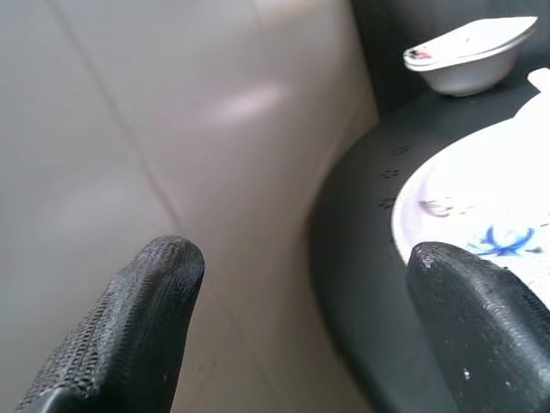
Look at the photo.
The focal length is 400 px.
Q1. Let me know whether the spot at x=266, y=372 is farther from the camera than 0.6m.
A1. no

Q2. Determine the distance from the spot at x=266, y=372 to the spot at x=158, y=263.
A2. roughly 0.242m

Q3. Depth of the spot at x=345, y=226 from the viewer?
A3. roughly 0.328m

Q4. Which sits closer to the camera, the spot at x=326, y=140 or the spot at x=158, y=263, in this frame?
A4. the spot at x=158, y=263

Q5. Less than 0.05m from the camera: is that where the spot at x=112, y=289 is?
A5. no

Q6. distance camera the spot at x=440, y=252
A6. roughly 0.089m

